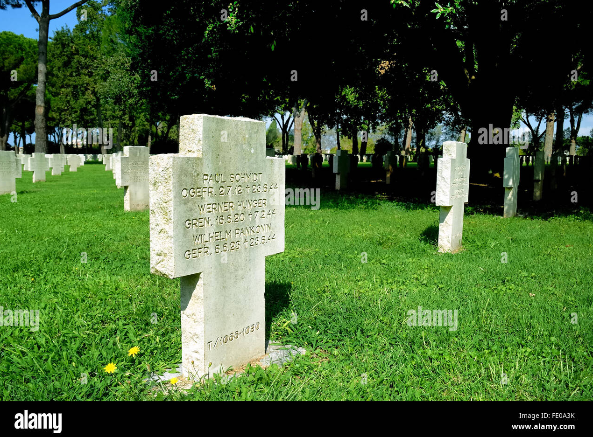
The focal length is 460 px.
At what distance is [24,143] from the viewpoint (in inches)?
2517

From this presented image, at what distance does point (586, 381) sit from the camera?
10.2ft

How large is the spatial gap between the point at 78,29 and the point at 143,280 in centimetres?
4475

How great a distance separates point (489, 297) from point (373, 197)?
31.6 feet

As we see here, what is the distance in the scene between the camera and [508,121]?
1491 centimetres

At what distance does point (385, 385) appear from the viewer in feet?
10.3

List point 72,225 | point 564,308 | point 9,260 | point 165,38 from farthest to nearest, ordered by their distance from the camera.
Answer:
point 165,38 → point 72,225 → point 9,260 → point 564,308

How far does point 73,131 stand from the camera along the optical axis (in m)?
48.3

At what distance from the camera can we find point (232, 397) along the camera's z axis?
2.94m

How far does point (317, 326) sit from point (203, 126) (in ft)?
6.90

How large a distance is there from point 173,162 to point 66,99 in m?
44.4

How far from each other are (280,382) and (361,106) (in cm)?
2518

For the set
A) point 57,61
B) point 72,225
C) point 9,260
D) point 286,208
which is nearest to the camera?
point 9,260

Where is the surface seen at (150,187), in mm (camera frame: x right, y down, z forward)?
(-976, -205, 3039)

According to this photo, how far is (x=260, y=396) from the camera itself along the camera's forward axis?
116 inches

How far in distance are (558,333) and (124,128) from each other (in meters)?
50.0

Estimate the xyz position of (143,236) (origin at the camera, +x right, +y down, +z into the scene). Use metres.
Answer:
(-2.62, 0.30, 7.82)

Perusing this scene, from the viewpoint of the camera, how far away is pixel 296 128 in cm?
3804

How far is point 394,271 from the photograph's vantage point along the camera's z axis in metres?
5.77

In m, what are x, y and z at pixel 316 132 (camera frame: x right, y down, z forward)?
(1.73, -7.49, 39.80)

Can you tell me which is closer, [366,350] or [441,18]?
[366,350]
